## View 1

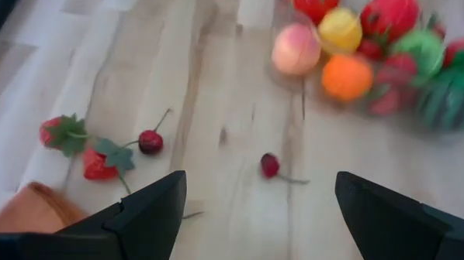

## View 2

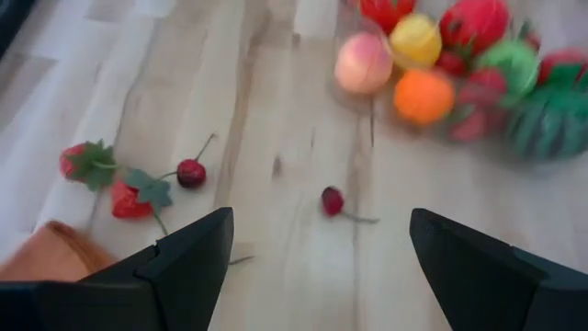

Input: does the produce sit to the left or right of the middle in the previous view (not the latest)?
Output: Right.
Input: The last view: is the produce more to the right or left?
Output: Right.
